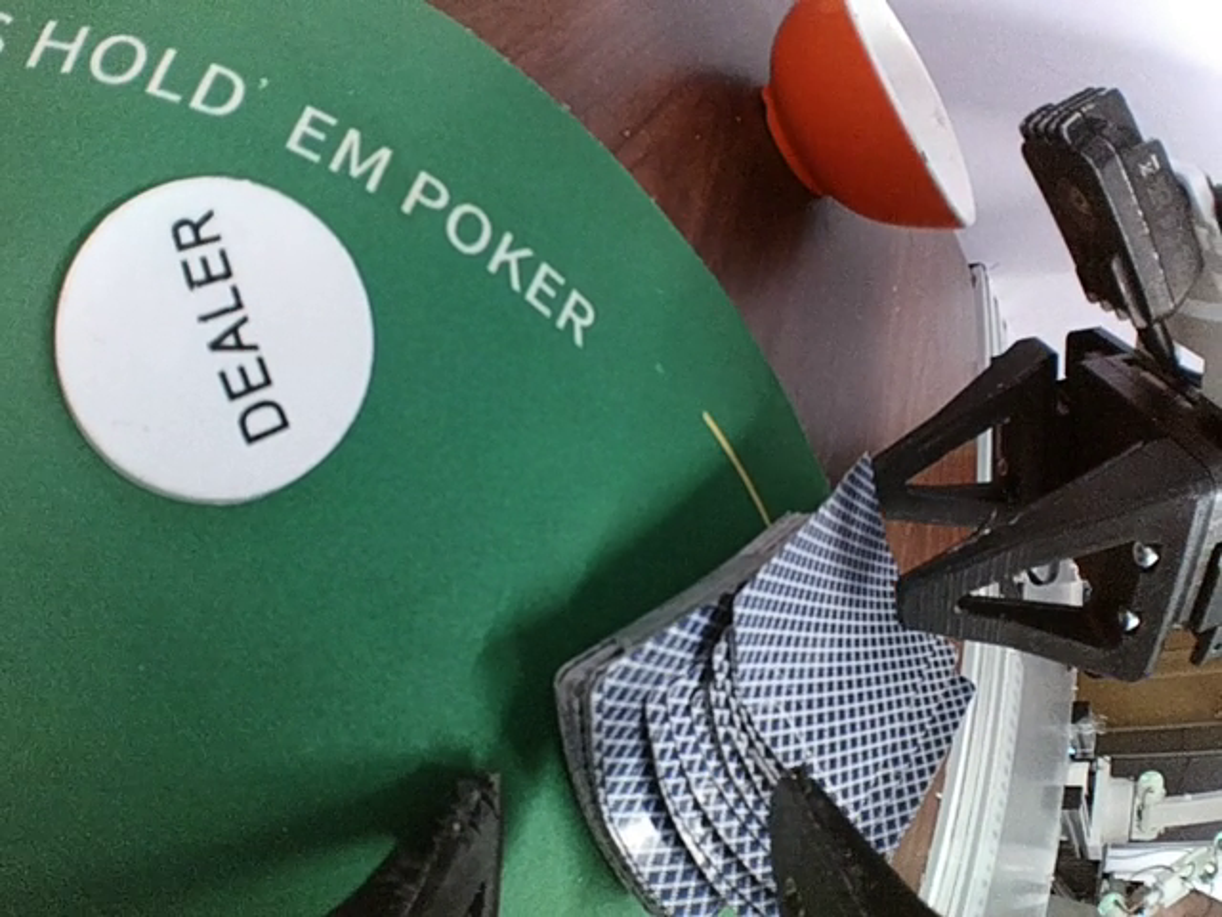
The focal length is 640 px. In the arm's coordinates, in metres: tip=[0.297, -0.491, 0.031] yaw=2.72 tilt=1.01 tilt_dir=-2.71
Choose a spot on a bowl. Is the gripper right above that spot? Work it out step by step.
Bowl: at (860, 123)
Spot straight below the gripper: (587, 794)
Error right in the picture ~ 0.079 m
Error up in the picture ~ 0.182 m
Picture right, in the arm's axes = (cos(yaw), sin(yaw)) = (cos(2.72), sin(2.72)) = (-0.912, 0.409)
Picture up, in the arm's axes = (-sin(yaw), cos(yaw)) = (-0.409, -0.912)
Move = error right * picture right + error up * picture up = 0.079 * (-0.912, 0.409) + 0.182 * (-0.409, -0.912) = (-0.146, -0.134) m
New position = tip + move = (0.297, -0.491) + (-0.146, -0.134) = (0.151, -0.625) m
Distance to move = sqrt((-0.146)**2 + (-0.134)**2) = 0.198 m
Lined up (within 0.02 m)? 0.198 >= 0.02, so no
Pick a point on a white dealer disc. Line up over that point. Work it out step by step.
White dealer disc: at (214, 323)
Spot straight below the gripper: (587, 794)
Error right in the picture ~ -0.068 m
Error up in the picture ~ 0.065 m
Picture right, in the arm's axes = (cos(yaw), sin(yaw)) = (cos(2.72), sin(2.72)) = (-0.912, 0.409)
Picture up, in the arm's axes = (-sin(yaw), cos(yaw)) = (-0.409, -0.912)
Move = error right * picture right + error up * picture up = -0.068 * (-0.912, 0.409) + 0.065 * (-0.409, -0.912) = (0.035, -0.087) m
New position = tip + move = (0.297, -0.491) + (0.035, -0.087) = (0.332, -0.578) m
Distance to move = sqrt(0.035**2 + (-0.087)**2) = 0.094 m
Lined up before moving (within 0.02 m)? 0.094 >= 0.02, so no
